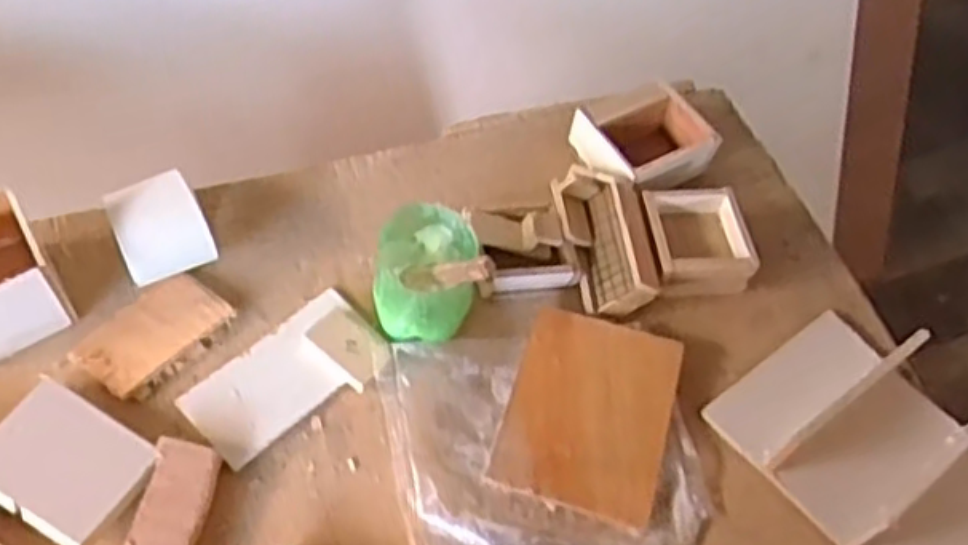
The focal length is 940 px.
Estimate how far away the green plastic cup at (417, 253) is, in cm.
55.2
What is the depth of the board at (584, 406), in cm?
54.3
